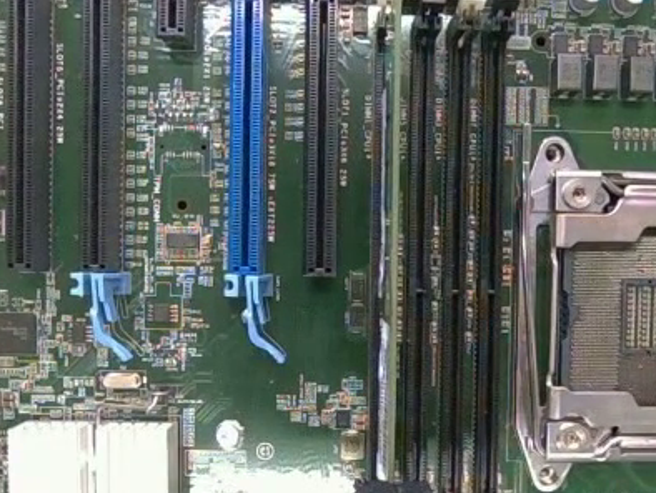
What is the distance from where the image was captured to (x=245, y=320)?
18.5 cm

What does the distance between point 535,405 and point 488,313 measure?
3.0 cm

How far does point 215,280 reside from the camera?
0.191 m

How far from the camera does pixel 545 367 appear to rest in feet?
0.608

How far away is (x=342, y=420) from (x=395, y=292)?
0.133ft

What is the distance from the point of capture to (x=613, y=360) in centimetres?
18.3

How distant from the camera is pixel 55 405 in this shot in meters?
0.191

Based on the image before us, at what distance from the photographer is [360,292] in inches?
7.47

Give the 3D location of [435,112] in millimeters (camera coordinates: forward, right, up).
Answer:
(190, 31, 38)

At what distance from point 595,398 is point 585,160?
0.069 m

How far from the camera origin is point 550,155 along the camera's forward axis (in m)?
0.191

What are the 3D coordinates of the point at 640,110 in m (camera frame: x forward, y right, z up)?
(0.190, 0.092, 0.040)

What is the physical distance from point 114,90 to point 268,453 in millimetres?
112

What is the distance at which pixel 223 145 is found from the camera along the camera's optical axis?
19.3 centimetres

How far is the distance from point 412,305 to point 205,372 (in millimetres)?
63

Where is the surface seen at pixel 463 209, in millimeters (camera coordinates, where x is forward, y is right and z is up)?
(188, 39, 11)

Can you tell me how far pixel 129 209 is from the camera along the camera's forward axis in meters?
0.193

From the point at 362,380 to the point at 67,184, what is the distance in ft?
0.333
